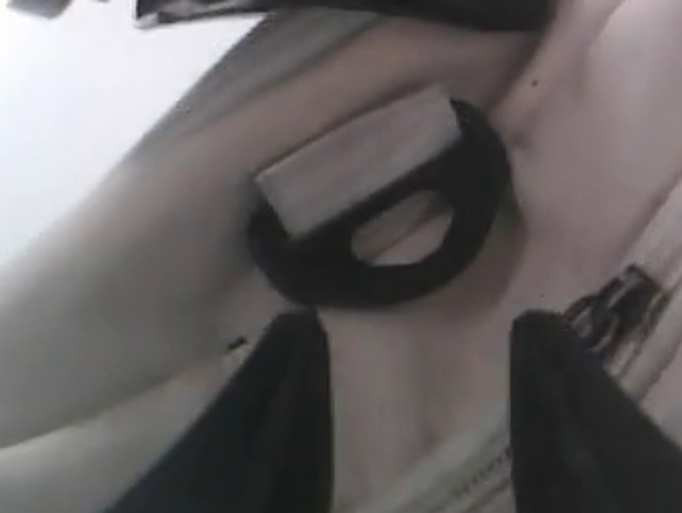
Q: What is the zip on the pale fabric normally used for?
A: It is used to fasten and unfasten two edges of fabric.
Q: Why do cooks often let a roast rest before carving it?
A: Resting helps the meat keep more of its juices when it is cut.
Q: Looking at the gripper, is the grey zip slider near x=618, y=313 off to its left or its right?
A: Right
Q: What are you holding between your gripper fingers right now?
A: Nothing
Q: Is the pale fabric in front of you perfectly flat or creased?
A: Creased
